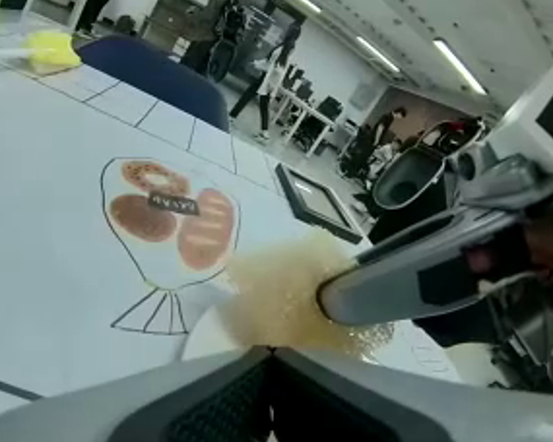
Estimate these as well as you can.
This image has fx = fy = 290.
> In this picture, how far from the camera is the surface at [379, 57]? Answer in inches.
Somewhere near 158.7 inches.
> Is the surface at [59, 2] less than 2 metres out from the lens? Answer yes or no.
No.
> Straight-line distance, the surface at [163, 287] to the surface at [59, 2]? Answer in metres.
Close to 5.348 metres.
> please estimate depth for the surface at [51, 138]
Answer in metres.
The depth is 0.206 metres.
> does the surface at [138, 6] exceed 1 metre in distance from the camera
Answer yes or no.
Yes.
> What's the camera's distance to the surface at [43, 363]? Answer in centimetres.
It's 9.6 centimetres away.
